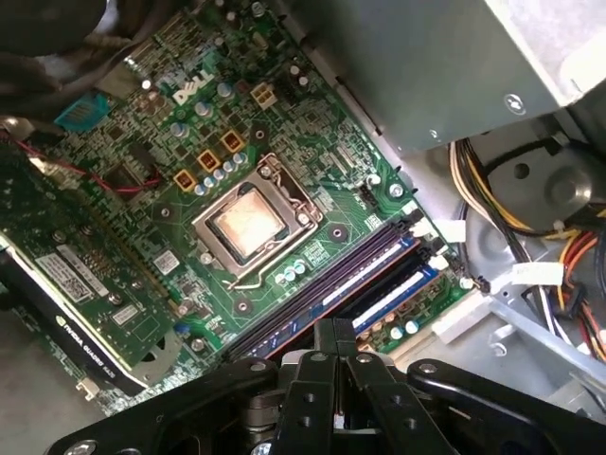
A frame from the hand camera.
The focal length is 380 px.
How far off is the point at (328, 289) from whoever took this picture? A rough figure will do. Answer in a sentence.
It's 0.23 meters away.
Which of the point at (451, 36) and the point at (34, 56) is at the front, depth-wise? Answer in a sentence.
The nearer one is the point at (451, 36).
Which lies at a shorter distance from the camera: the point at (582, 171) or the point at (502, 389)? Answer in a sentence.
Pretty sure it's the point at (502, 389).
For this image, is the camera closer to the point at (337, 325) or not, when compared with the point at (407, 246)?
Yes
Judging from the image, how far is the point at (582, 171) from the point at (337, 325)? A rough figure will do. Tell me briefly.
Around 0.19 meters.
